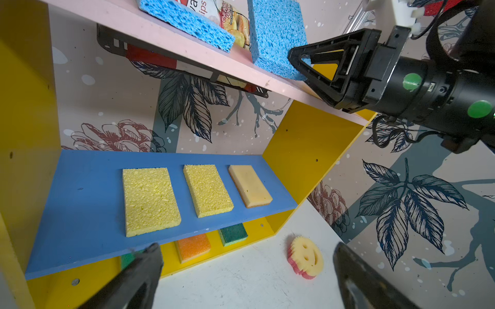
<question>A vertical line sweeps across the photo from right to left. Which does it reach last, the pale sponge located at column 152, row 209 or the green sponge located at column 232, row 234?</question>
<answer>the pale sponge</answer>
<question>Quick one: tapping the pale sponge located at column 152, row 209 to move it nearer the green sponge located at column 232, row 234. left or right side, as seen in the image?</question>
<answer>left</answer>
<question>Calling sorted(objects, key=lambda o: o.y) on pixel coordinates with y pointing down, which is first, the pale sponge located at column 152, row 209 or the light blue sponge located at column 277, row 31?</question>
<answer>the light blue sponge</answer>
